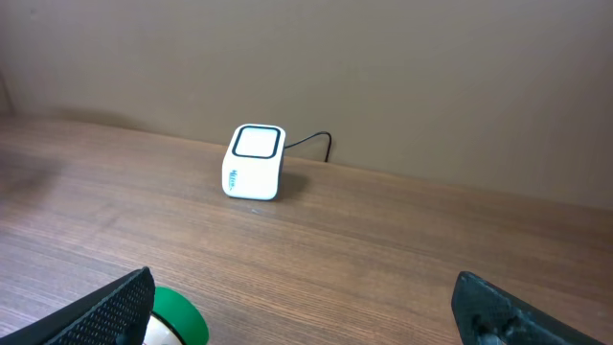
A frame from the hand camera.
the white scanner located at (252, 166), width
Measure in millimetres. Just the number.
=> 92
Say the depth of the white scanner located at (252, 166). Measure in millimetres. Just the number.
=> 480
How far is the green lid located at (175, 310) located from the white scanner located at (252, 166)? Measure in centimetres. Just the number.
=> 27.5
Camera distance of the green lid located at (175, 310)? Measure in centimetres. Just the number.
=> 22.9
